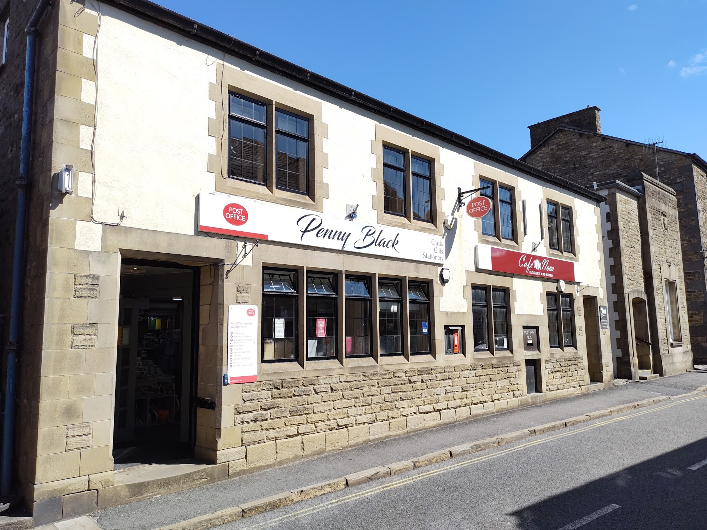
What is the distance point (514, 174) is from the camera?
14836 mm

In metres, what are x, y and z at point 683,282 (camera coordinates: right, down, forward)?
(15.40, 0.83, 23.53)

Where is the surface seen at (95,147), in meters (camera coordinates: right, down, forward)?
(-3.44, -1.57, 6.73)

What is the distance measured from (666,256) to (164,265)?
2180cm

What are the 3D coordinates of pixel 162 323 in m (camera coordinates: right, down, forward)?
(-4.07, 1.25, 10.73)

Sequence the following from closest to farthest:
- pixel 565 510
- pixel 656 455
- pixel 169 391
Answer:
pixel 565 510 → pixel 656 455 → pixel 169 391

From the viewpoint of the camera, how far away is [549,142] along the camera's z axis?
25.5 meters

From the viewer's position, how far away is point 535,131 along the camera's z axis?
2686 cm

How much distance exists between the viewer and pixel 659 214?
866 inches

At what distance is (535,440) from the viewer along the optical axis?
32.3 ft

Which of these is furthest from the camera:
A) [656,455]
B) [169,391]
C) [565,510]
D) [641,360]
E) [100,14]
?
[641,360]

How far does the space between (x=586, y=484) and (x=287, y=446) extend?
14.7 ft

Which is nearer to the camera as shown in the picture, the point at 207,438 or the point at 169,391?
the point at 207,438

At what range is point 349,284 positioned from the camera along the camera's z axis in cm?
999

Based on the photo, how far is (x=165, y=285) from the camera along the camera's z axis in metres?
9.77

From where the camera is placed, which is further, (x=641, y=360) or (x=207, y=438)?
(x=641, y=360)

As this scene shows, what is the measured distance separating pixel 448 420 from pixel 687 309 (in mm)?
19196

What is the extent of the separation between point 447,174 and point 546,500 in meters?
8.01

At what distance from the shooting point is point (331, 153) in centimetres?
977

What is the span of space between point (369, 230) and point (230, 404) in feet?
14.3

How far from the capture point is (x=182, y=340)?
950 centimetres

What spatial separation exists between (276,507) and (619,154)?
77.1ft

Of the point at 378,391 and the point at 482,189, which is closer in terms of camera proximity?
the point at 378,391
